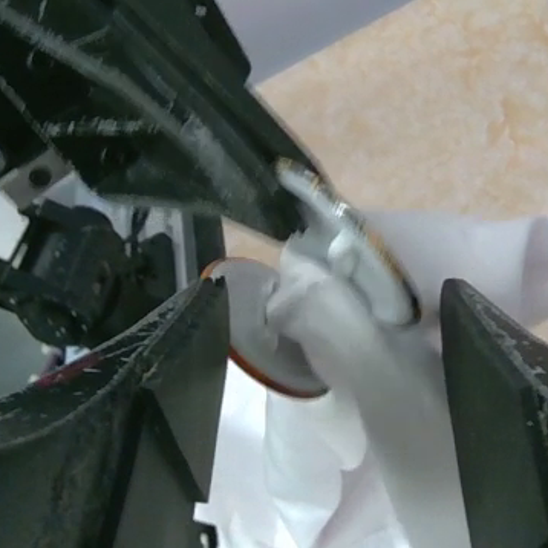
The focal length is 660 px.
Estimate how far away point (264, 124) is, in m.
0.13
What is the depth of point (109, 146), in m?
0.17
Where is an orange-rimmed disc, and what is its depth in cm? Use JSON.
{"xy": [268, 355], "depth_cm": 14.7}
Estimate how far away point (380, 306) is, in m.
0.13
